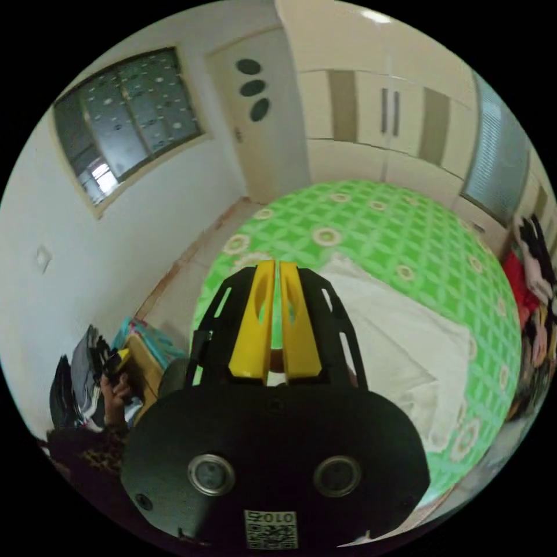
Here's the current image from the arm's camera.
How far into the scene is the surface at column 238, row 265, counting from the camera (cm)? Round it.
36
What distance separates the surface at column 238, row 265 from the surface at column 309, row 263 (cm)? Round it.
16
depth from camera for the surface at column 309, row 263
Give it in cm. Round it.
34
